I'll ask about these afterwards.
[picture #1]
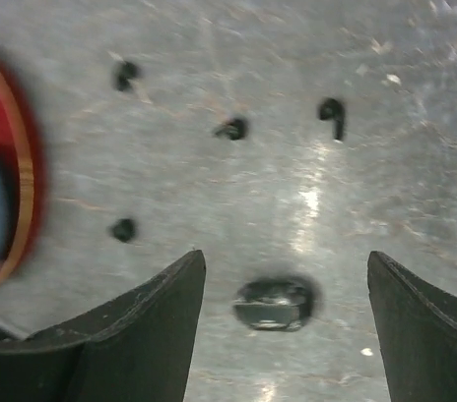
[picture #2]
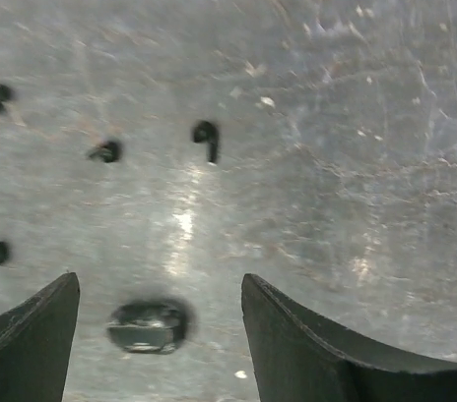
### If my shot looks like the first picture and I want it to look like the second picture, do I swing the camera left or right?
right

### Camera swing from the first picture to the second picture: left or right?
right

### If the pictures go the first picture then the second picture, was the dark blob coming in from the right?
yes

